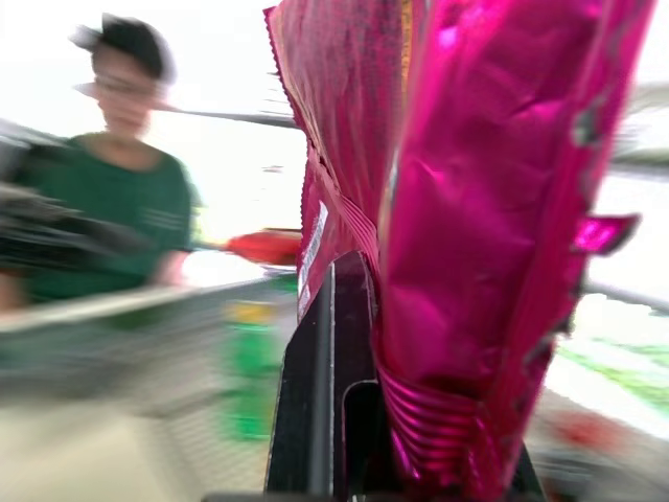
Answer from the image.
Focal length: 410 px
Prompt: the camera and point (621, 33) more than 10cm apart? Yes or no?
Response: no

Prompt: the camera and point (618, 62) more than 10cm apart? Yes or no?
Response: no

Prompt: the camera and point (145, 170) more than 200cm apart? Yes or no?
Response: no

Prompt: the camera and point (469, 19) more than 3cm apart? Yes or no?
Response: yes

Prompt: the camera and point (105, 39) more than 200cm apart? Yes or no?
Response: no

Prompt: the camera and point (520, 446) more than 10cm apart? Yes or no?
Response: no

